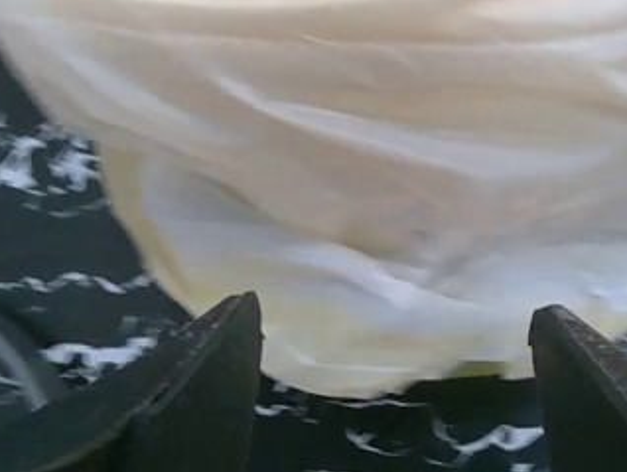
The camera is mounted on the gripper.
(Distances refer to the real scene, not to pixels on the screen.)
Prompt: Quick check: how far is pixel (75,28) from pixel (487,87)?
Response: 0.078 m.

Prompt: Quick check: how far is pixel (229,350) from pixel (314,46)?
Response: 0.054 m.

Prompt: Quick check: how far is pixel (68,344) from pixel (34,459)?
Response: 0.336 m.

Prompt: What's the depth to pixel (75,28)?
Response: 0.150 m.

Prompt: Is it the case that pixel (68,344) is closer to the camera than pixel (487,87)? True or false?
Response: False.

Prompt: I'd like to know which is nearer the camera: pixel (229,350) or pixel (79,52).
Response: Pixel (229,350).

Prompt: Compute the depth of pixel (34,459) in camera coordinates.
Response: 0.078 m.

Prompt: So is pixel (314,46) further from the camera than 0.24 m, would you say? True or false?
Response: False.

